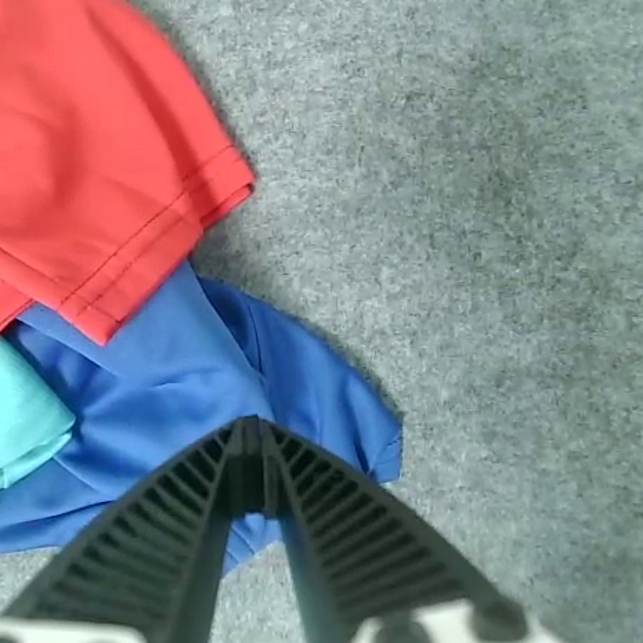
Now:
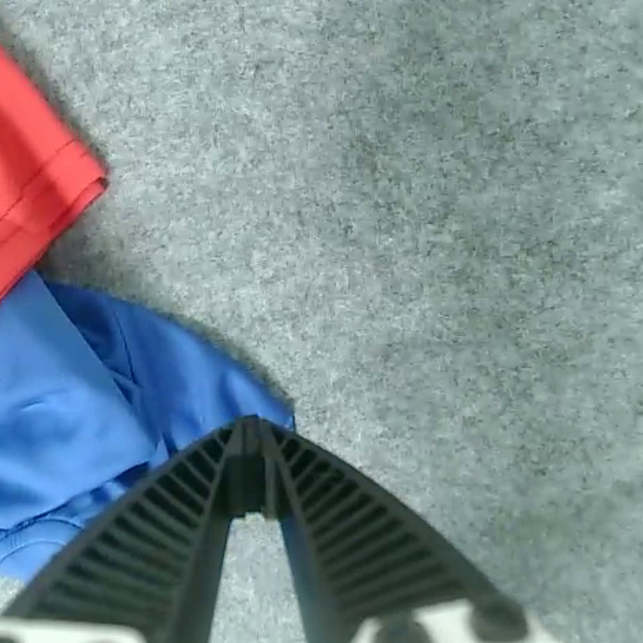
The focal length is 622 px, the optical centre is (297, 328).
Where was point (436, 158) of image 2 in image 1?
[569, 199]
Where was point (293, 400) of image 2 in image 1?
[403, 413]
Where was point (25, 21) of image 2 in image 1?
[199, 35]
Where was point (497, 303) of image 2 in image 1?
[614, 343]
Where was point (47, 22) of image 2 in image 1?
[219, 39]
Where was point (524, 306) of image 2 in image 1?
[641, 349]
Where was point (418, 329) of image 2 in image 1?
[533, 360]
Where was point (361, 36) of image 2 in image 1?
[511, 79]
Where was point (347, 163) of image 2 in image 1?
[483, 195]
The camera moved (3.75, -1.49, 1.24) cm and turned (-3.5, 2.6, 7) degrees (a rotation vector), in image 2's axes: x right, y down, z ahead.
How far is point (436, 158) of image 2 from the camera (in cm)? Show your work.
In image 1: (569, 199)
Lens distortion: small
Without the rotation = (569, 199) rotated by (3.5, -2.6, -7) degrees = (520, 131)
Shift in x = 520 - 436 = 84 px
Pixels from centre = 520 - 297 = 223 px
Depth = (focal length · move right - pixels from centre · move ahead) / shift = (622 · 3.75 - 223 · 1.24) / 84 = (2332.5 - 276.52) / 84 = 2055.98 / 84 = 24.5 cm
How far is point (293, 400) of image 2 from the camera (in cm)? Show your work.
In image 1: (403, 413)
Lens distortion: small
Without the rotation = (403, 413) rotated by (3.5, -2.6, -7) degrees = (381, 363)
Shift in x = 381 - 293 = 88 px
Pixels from centre = 381 - 297 = 84 px
Depth = (focal length · move right - pixels from centre · move ahead) / shift = (622 · 3.75 - 84 · 1.24) / 88 = (2332.5 - 104.16) / 88 = 2228.34 / 88 = 25.3 cm
